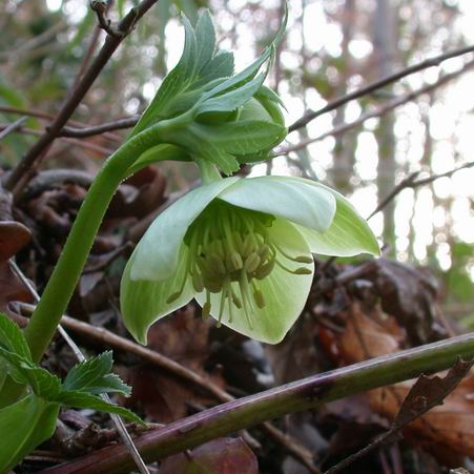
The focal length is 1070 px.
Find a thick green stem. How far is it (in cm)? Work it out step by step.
Position in the image: (81, 243)
Endpoints: (31, 352), (155, 125)
Span in pixels = sqrt((155 - 31)^2 + (352 - 125)^2) = 259 px
Real span ≈ 5.0 cm
Distance = focal length * real span / span in pixels = 1070 * 5.0 / 259 = 20.7 cm
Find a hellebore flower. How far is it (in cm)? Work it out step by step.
Position in the image: (241, 253)
Endpoints: (121, 291), (358, 215)
Span in pixels = sqrt((358 - 121)^2 + (291 - 215)^2) = 249 px
Real span ≈ 5.3 cm
Distance = focal length * real span / span in pixels = 1070 * 5.3 / 249 = 22.8 cm
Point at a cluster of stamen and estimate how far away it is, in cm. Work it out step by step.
Position in the image: (233, 258)
Endpoints: (189, 252), (312, 267)
Span in pixels = sqrt((312 - 189)^2 + (267 - 252)^2) = 124 px
Real span ≈ 2.6 cm
Distance = focal length * real span / span in pixels = 1070 * 2.6 / 124 = 22.4 cm
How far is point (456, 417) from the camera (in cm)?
33.1
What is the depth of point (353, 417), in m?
0.325
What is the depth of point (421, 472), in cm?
33.2
